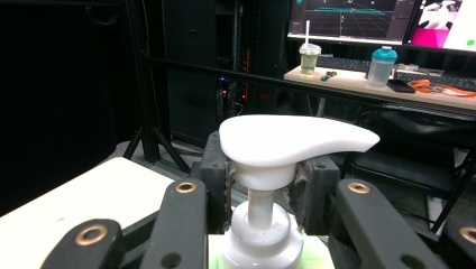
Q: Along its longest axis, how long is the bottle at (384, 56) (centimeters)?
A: 16.4 centimeters, roughly.
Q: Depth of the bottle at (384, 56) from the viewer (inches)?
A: Depth: 37.6 inches.
